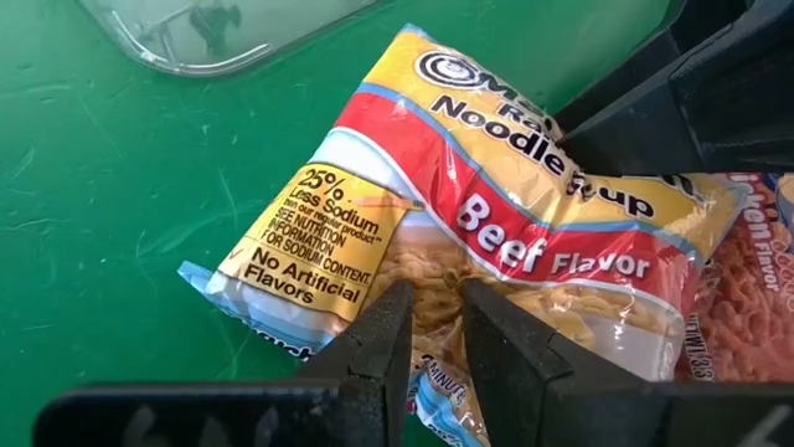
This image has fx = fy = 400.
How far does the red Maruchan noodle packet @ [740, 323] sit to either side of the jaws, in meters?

0.099 meters right

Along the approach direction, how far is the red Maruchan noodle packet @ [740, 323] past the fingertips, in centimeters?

1.4 centimeters

